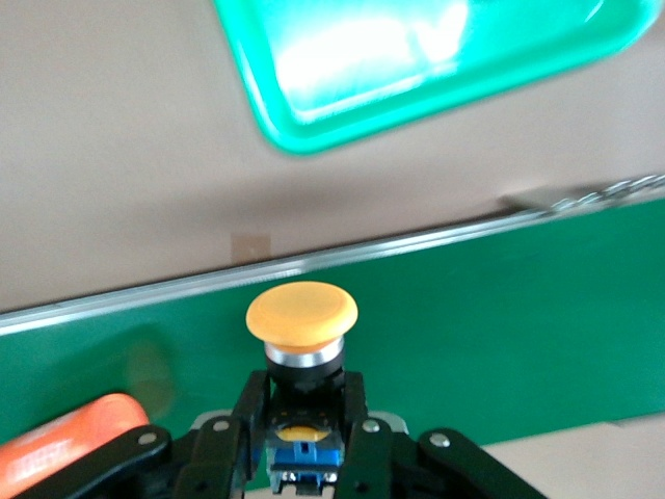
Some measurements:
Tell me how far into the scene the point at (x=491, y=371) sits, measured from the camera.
around 25.7 cm
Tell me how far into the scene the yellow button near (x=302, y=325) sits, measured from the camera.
around 13.9 cm
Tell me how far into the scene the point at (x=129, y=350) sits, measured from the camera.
around 24.4 cm
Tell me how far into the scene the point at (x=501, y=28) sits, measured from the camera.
around 26.2 cm
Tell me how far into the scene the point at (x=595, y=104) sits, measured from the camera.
around 27.8 cm
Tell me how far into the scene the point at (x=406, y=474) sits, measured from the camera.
around 10.6 cm
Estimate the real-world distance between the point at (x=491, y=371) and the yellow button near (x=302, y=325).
around 17.0 cm
